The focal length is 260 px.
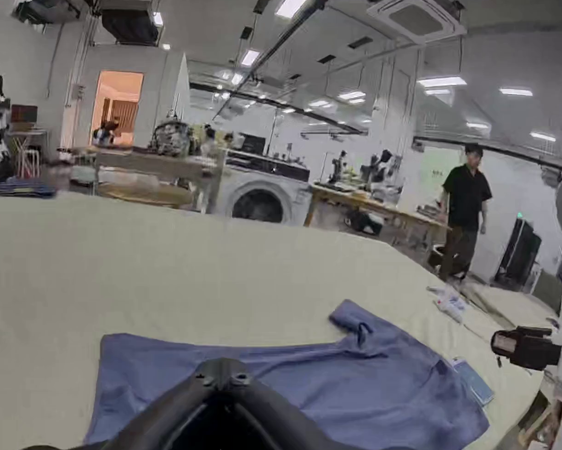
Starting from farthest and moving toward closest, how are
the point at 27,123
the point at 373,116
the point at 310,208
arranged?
the point at 373,116 > the point at 27,123 > the point at 310,208

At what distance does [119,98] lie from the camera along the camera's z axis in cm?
525.7

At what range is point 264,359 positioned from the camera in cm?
38.5

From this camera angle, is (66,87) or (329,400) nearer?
(329,400)

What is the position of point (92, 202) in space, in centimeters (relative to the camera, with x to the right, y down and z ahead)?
(-72.0, -10.2, 83.2)

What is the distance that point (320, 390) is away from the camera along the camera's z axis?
13.96 inches

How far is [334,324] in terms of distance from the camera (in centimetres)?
56.0

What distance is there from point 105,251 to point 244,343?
1.332ft

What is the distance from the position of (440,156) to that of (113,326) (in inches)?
241.75

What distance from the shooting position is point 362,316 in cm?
59.8

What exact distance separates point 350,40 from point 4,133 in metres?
9.02

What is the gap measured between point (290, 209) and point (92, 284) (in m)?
1.51

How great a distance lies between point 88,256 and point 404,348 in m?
0.76

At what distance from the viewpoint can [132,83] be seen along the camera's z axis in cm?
518.4

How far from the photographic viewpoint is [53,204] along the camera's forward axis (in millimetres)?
675

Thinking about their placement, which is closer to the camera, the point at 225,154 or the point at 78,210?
the point at 78,210

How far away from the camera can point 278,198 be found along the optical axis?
1772 mm

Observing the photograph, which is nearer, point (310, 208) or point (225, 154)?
point (225, 154)

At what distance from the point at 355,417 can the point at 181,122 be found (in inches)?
72.87

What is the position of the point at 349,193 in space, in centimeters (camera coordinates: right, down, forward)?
(54.2, -24.4, 202.6)

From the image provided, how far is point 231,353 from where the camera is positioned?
377 millimetres

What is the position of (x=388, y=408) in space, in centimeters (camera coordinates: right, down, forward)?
(19.7, 29.1, 34.8)

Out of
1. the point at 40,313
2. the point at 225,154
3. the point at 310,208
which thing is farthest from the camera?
the point at 310,208
